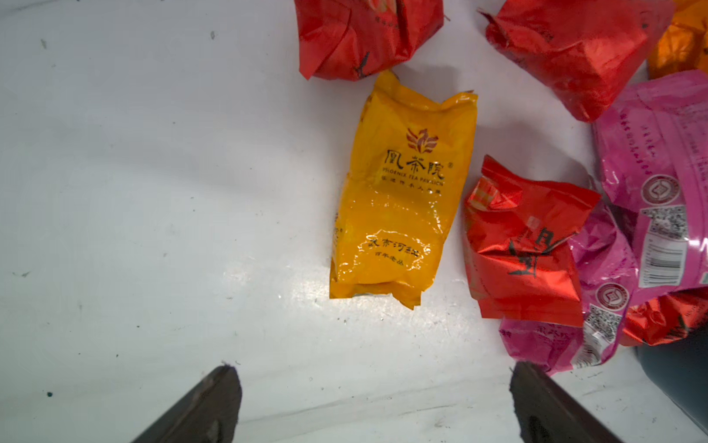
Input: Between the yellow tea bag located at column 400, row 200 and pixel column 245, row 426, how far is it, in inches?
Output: Approximately 7.0 in.
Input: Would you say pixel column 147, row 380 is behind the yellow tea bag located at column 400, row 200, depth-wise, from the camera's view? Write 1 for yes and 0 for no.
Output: 1
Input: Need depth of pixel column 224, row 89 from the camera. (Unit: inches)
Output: Approximately 5.6 in.
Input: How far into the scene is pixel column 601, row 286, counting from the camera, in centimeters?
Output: Approximately 14.6 cm.
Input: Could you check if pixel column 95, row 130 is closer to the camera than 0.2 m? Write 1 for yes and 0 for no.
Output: 1
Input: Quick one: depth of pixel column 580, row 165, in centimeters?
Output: Approximately 17.6 cm.
